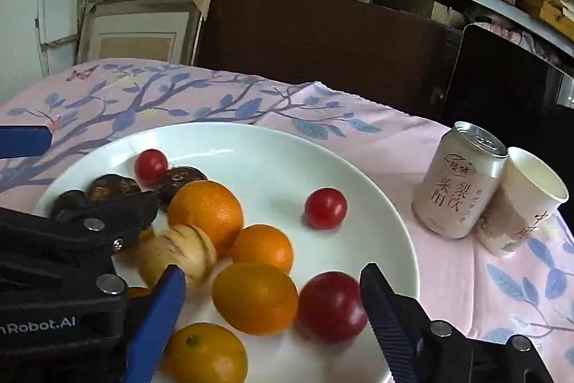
After rotating the image 180 degrees, would the paper cup be shown higher than the orange fruit at 256,298?
no
To slip past the paper cup without contact, should the gripper travel along the right or left part of the frame?
left
If you tore the picture into two strips with a vertical tear separating the paper cup from the cherry tomato at 327,205, which strip would the cherry tomato at 327,205 be on, the right or left strip?
left
If both were the same real size, which would look smaller in the photo: the orange fruit at 256,298 or the cherry tomato at 327,205?
the cherry tomato
If the items were listed from top to bottom as they appear in the image, would the orange fruit at 256,298 come before the paper cup?
no
